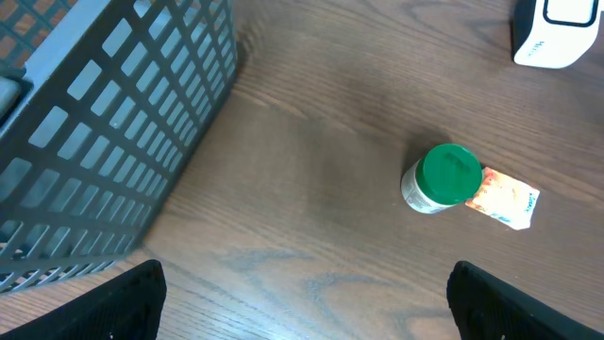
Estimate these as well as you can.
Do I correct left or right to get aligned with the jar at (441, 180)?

right

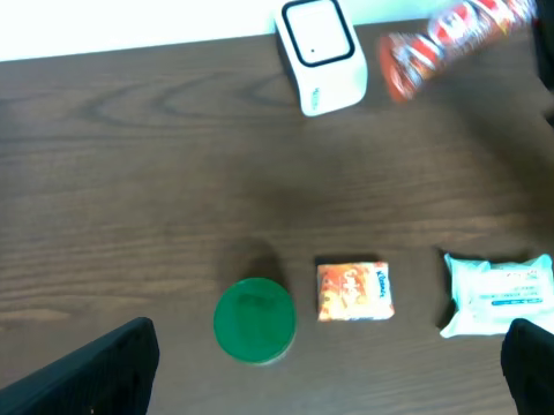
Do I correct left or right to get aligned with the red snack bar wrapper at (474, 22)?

right

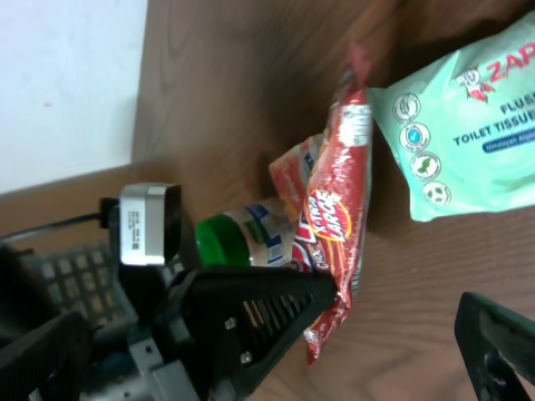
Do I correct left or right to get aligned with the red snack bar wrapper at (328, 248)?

right

